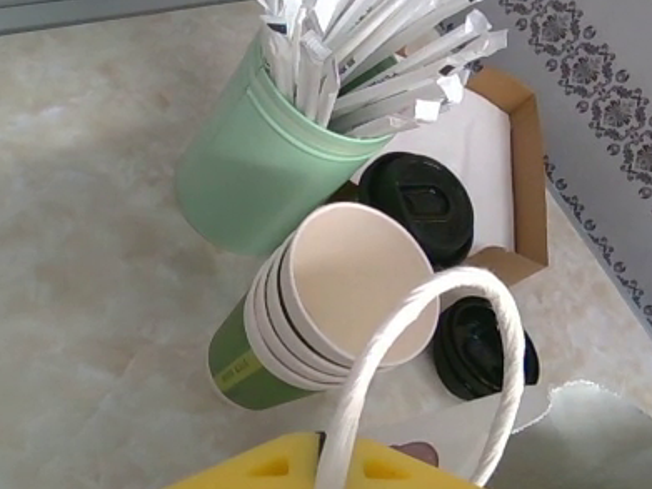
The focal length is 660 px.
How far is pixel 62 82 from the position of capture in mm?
479

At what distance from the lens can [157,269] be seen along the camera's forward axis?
452mm

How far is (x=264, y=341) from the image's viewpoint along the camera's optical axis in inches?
13.41

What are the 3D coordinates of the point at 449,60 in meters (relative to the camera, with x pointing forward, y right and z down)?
(0.374, 0.071, -0.105)

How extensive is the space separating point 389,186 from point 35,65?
275 millimetres

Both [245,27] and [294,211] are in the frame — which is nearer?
[294,211]

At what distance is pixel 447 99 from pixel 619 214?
1.629 feet

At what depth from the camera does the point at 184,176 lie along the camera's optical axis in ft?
1.55

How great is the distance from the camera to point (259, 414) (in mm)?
442

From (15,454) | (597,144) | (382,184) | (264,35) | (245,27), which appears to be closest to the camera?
(264,35)

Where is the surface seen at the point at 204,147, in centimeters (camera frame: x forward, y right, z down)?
(43.6, -8.1, -6.5)

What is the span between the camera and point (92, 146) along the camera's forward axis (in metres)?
0.47

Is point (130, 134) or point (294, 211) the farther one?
point (130, 134)

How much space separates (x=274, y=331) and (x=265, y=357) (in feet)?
0.08

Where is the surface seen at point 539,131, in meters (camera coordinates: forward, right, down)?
(0.649, 0.212, -0.113)

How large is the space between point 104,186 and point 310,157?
0.540 feet

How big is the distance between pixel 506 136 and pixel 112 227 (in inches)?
16.32

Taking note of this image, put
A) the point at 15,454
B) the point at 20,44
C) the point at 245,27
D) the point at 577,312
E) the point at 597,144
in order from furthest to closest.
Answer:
the point at 597,144 > the point at 577,312 > the point at 245,27 > the point at 20,44 > the point at 15,454

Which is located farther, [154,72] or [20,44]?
[154,72]

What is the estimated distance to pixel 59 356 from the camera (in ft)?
1.30

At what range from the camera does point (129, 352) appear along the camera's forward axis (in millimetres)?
417

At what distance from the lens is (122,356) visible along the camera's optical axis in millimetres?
415
